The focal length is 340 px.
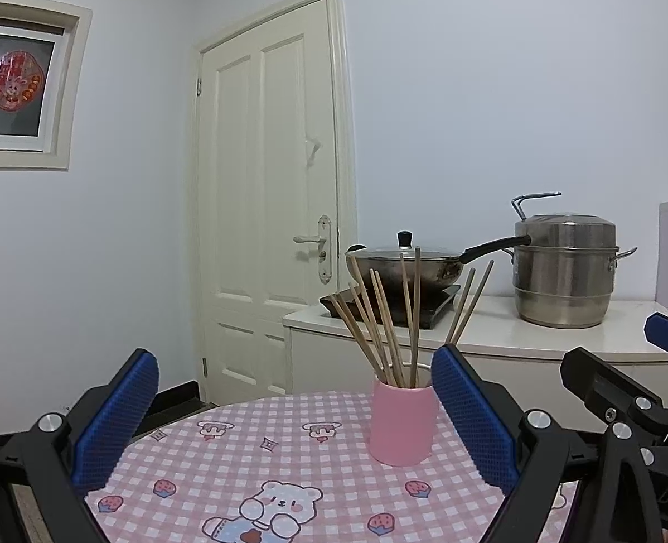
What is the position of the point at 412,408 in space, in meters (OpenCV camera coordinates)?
(0.089, 0.149, 0.352)

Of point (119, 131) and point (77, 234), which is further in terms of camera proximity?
point (119, 131)

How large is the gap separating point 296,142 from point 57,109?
113.4cm

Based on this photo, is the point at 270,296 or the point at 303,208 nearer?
the point at 303,208

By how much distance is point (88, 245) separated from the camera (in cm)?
125.7

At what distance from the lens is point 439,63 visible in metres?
1.001

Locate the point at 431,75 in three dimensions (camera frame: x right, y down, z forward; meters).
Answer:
(0.355, -0.667, 1.024)

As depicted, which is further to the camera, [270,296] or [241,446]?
[270,296]

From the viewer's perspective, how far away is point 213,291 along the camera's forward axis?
1.663 meters

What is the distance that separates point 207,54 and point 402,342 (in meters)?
1.772

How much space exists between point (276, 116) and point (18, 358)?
1548 millimetres

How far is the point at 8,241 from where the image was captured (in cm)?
91.9

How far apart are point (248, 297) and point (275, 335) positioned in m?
0.217

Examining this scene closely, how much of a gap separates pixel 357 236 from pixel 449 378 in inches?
45.17

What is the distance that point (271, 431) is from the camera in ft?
1.437

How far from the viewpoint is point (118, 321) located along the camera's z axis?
4.604 ft

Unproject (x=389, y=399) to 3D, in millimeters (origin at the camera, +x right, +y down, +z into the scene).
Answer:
(63, 141, 361)

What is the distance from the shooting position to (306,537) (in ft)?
0.817

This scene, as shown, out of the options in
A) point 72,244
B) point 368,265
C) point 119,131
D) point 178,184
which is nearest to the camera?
point 368,265

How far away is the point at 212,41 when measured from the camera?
4.887 feet

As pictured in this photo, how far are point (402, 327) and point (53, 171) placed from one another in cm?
147.8

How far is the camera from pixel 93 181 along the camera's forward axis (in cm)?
124.7

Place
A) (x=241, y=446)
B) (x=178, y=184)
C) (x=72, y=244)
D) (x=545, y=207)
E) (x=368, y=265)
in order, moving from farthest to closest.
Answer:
(x=178, y=184) > (x=72, y=244) > (x=545, y=207) > (x=368, y=265) > (x=241, y=446)
